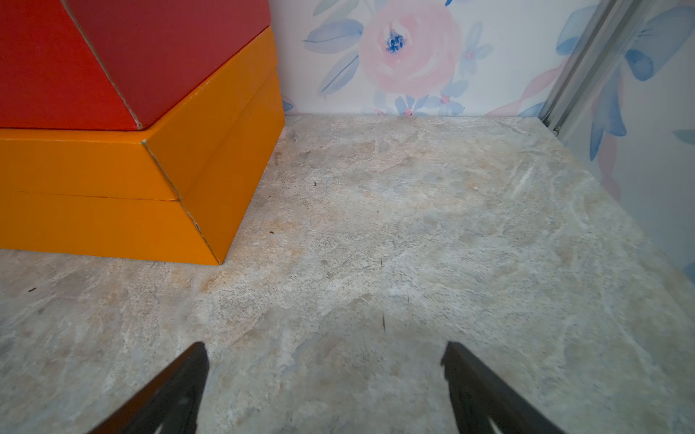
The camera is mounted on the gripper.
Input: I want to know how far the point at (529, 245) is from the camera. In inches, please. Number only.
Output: 8.5
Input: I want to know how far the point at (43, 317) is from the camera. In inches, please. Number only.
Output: 7.7
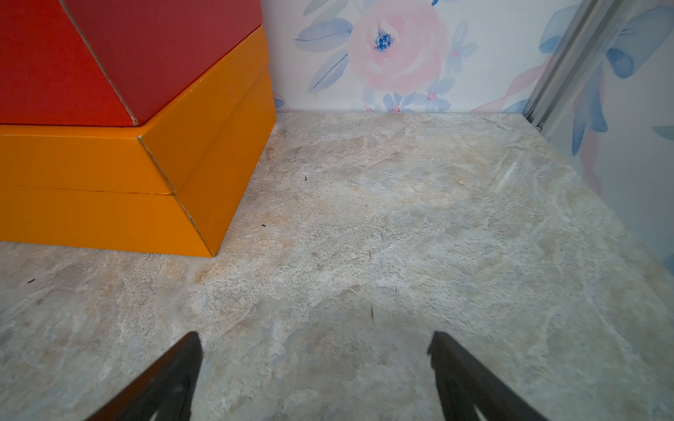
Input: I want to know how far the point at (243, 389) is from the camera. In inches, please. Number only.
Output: 6.0
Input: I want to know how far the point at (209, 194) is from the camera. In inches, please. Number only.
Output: 8.0
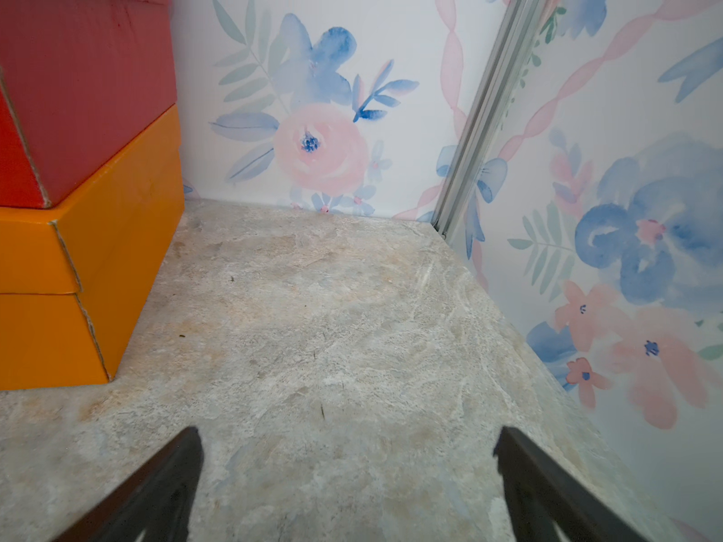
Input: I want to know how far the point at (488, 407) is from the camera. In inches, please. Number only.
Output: 10.1
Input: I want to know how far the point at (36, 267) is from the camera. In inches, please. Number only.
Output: 5.7
